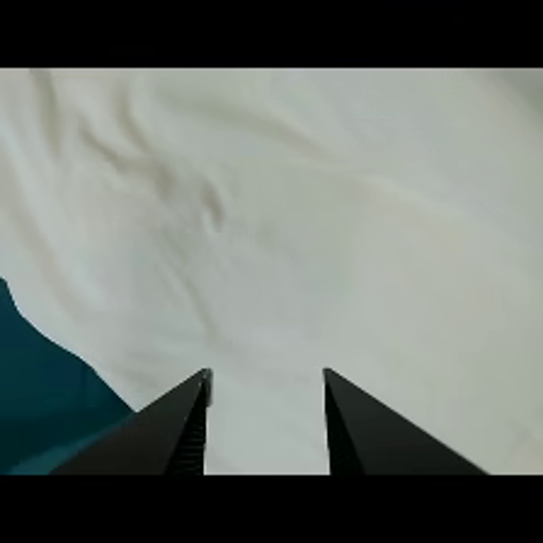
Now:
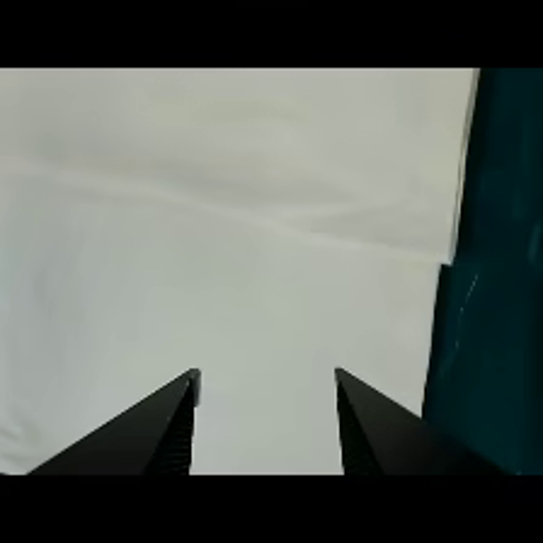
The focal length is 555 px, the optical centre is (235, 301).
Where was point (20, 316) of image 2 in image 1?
[199, 358]
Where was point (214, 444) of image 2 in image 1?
out of view
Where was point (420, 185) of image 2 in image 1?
out of view
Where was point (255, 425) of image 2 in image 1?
out of view
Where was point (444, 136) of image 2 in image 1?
out of view
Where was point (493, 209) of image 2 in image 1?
out of view
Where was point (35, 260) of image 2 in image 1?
[231, 301]
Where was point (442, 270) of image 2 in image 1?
out of view
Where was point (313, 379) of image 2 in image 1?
out of view
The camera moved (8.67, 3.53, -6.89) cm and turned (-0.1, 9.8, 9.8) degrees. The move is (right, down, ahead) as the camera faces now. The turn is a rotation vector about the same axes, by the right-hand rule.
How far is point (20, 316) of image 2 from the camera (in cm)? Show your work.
Same point in image 1: (199, 358)
Lens distortion: small
With the camera's turn undone = (199, 358) rotated by (0.1, -9.8, -9.8) degrees = (113, 372)
Parallax in x = 113 - 20 = 93 px
Pixels from centre = 113 - 235 = -122 px
Depth = (focal length · move right - pixels from centre · move ahead) / parallax = (555 · 8.67 - (-122) · (-6.89)) / 93 = (4811.85 - 840.58) / 93 = 3971.27 / 93 = 42.7 cm
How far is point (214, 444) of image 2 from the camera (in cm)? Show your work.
Same point in image 1: out of view, so can't triangulate
Depth ≈ 39.6 cm
